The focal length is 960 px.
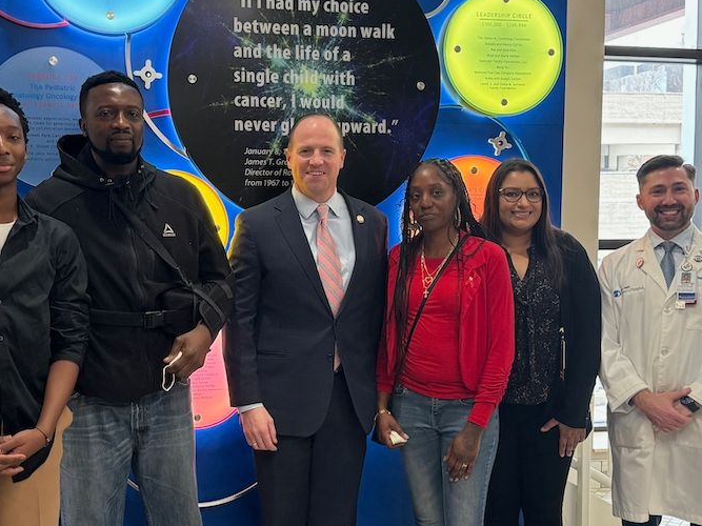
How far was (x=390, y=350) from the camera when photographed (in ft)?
9.77

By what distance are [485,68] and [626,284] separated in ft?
3.07

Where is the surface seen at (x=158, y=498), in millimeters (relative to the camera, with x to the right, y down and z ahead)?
(-578, 706, 2811)

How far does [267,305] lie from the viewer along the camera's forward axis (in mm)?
2890

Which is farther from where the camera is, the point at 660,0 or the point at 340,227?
the point at 660,0

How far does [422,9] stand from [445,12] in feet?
0.29

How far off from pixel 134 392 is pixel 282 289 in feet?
1.77

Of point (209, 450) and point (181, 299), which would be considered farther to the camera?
point (209, 450)

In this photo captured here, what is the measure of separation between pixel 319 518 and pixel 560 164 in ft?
5.28

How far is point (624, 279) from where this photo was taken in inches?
127

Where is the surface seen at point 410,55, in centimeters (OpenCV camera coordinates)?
(21, -73, 345)

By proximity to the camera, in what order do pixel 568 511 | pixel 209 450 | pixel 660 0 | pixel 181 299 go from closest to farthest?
pixel 181 299
pixel 209 450
pixel 568 511
pixel 660 0

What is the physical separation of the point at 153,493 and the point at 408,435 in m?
0.80

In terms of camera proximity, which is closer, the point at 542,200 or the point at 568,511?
the point at 542,200

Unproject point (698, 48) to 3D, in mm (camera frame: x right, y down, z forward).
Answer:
(2218, -1369, 6424)

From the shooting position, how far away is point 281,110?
3.30 metres

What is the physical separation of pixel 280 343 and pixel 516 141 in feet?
4.19

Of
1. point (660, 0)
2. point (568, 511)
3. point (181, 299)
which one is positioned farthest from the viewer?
point (660, 0)

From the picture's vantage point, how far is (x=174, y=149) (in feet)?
10.5

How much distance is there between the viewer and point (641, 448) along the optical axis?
10.4ft

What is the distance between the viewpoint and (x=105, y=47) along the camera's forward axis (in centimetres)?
312

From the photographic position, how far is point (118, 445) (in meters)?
2.70

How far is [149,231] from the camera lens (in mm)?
2699
